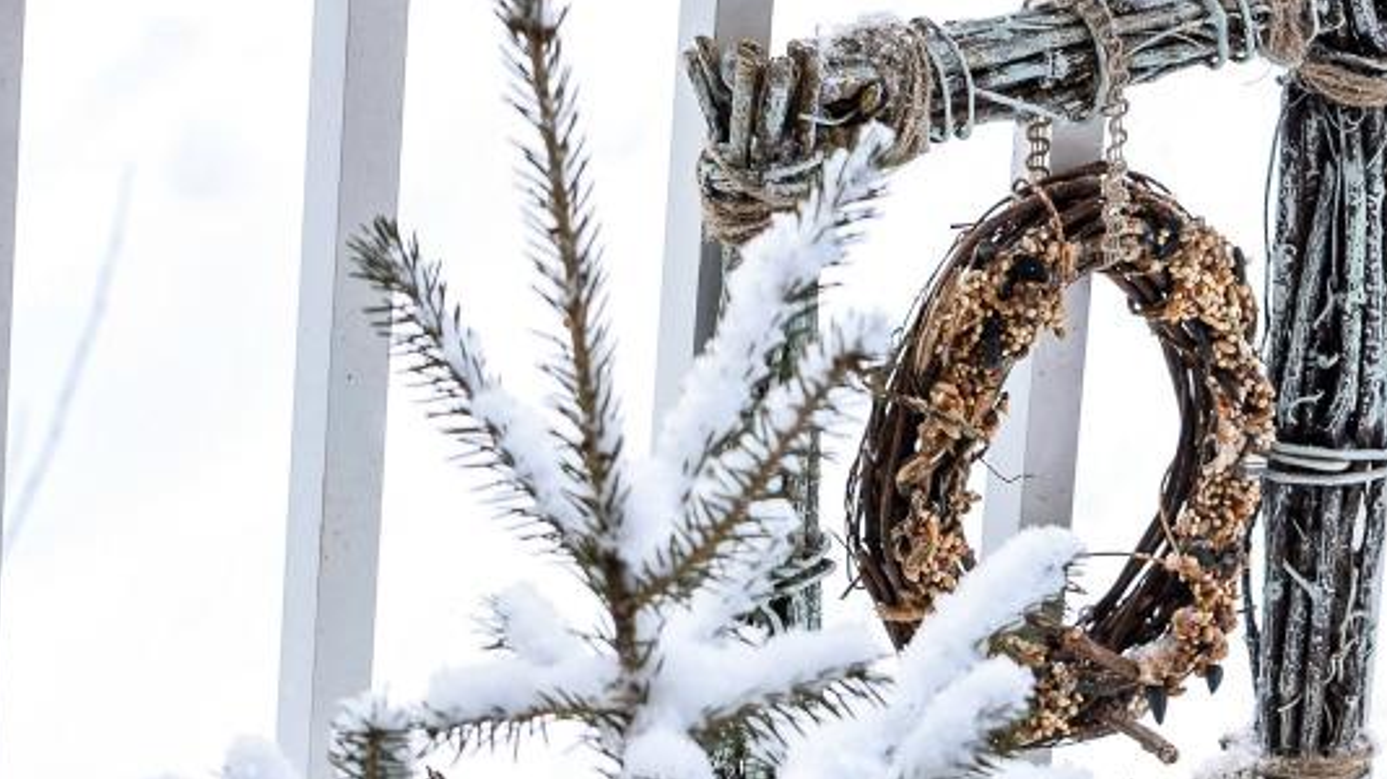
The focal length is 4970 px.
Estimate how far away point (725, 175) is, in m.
1.334
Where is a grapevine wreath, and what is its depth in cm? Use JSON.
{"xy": [970, 411], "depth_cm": 139.7}
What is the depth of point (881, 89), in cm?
133.0
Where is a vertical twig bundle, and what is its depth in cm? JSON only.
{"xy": [1338, 380], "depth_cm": 148.5}
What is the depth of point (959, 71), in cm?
134.8
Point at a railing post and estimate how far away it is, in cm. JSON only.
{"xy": [338, 383], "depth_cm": 136.8}
